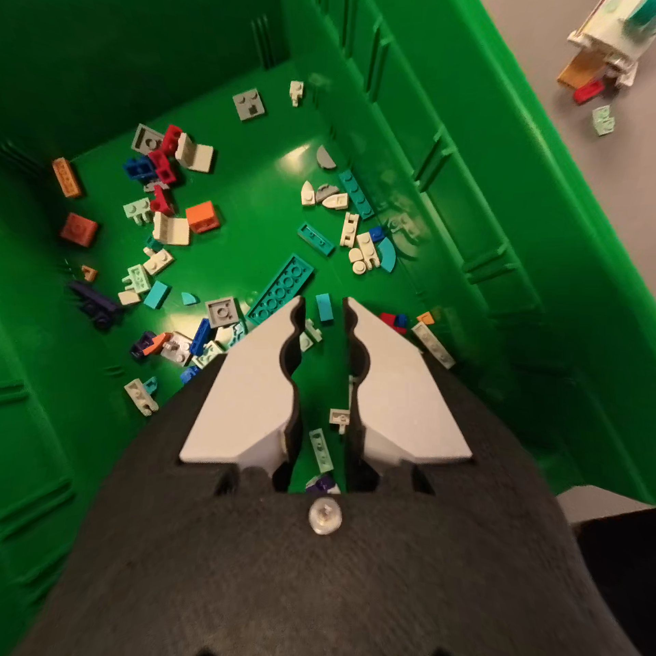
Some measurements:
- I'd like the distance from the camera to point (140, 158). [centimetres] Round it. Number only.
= 16
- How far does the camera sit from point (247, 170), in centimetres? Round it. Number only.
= 17
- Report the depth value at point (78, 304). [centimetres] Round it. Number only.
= 16
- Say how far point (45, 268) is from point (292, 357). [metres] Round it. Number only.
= 0.17
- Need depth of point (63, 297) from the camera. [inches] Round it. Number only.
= 6
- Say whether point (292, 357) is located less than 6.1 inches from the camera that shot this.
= Yes
